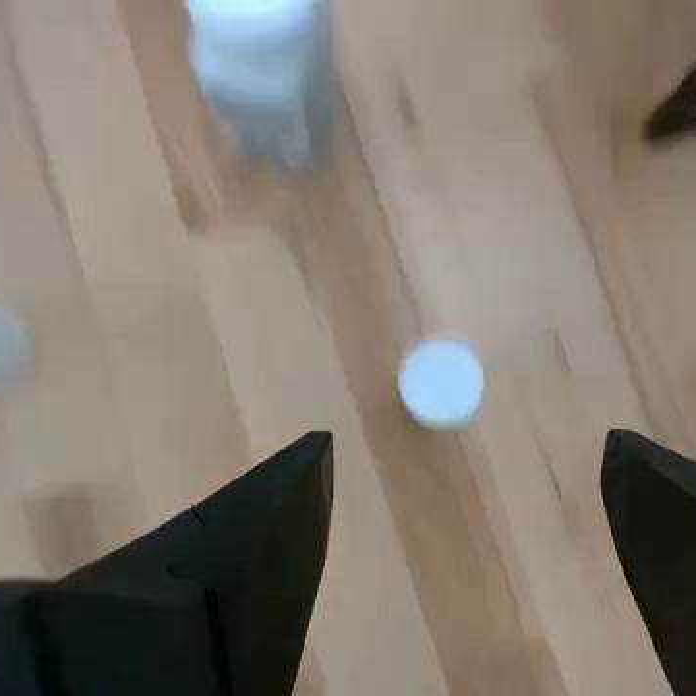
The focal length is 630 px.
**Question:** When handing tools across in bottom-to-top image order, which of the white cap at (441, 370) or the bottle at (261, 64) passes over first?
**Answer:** the white cap

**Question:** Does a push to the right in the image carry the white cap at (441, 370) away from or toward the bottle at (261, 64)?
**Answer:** away from

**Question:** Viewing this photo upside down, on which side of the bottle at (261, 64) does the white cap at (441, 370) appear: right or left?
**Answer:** left

